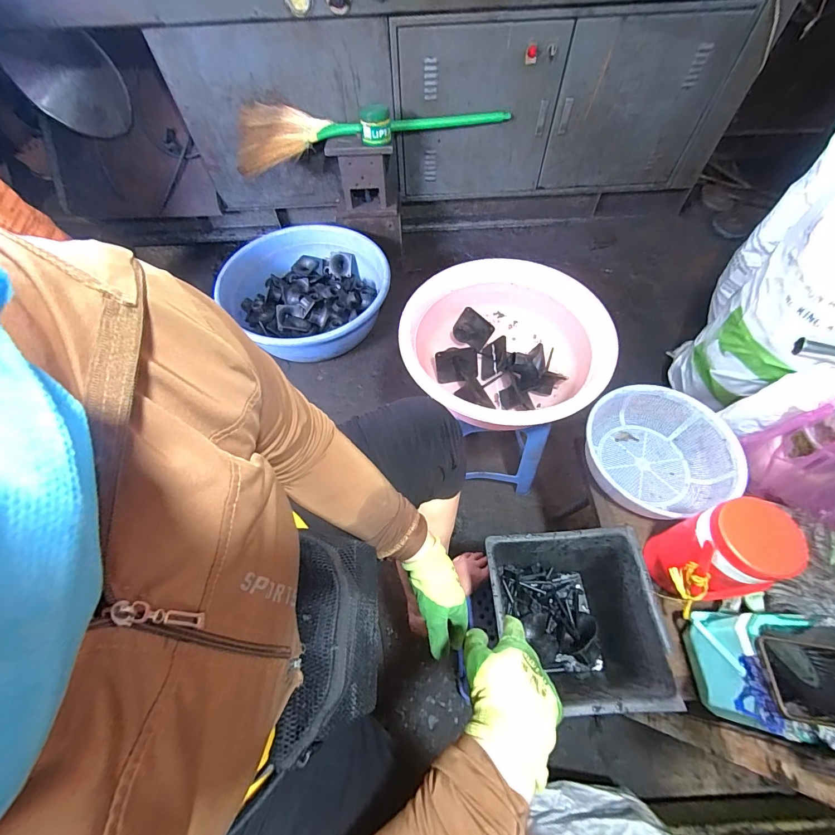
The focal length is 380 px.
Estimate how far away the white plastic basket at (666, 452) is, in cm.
74.0
